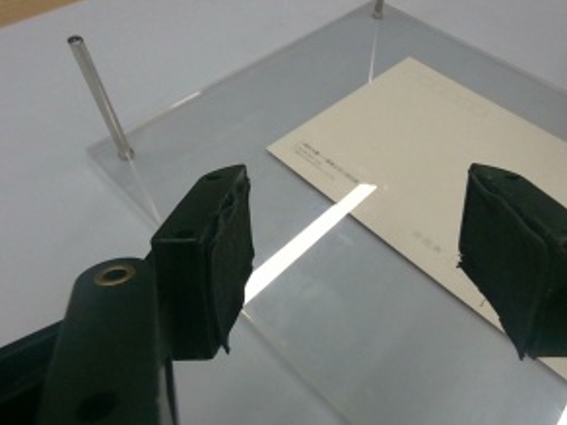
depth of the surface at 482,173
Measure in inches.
3.7 in.

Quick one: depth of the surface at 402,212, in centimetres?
20.9 cm.

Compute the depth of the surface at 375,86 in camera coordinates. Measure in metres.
0.272 m.

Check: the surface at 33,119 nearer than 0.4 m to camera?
Yes.

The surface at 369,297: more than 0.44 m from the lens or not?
No.

